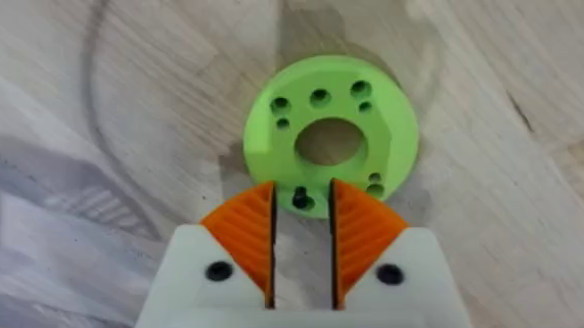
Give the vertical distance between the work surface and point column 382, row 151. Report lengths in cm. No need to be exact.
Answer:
2
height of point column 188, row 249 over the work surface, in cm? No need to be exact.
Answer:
11
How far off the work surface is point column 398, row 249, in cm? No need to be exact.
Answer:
11
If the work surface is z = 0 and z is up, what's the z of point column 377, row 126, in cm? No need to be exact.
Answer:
2
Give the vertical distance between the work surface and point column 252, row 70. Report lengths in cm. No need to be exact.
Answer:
0
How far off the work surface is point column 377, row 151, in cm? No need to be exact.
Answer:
2
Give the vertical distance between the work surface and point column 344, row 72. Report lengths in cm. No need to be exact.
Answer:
2
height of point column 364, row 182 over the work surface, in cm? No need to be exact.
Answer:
2
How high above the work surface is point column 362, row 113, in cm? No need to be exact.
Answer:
2
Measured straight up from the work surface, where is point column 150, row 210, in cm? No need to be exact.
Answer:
0
